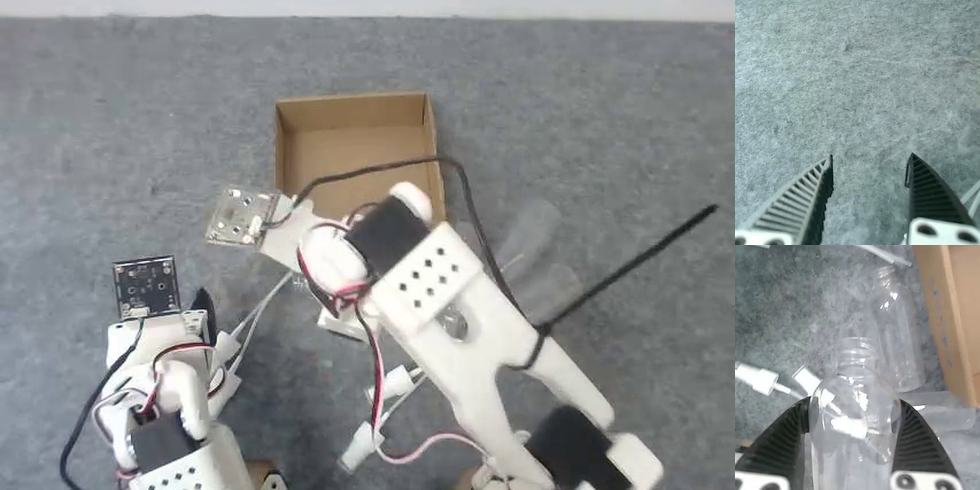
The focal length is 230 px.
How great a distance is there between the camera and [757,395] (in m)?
0.244

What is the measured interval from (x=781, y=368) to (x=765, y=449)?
6.29 inches

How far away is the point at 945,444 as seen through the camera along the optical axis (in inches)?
11.64

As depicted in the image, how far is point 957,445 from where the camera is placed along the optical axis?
29.9cm

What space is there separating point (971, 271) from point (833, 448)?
0.219 metres

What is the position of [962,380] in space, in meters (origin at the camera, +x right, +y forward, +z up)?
(0.093, 0.210, -0.011)

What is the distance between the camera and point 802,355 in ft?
0.779

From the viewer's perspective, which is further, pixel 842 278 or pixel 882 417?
pixel 842 278

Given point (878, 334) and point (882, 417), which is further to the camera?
point (878, 334)

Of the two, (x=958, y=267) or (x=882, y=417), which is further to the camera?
(x=958, y=267)

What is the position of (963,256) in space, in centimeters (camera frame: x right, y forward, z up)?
(10.3, 23.2, 10.8)

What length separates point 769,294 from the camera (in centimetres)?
21.6

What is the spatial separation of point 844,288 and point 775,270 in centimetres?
6.5

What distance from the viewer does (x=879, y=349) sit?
246mm

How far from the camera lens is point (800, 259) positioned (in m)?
0.212

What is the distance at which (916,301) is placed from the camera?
236 millimetres

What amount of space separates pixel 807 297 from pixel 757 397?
11.9 cm

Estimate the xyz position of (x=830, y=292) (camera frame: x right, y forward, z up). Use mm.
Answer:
(-26, 223, 73)

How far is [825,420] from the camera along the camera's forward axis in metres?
0.124

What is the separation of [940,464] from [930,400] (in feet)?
0.639

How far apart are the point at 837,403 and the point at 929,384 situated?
16.7 cm
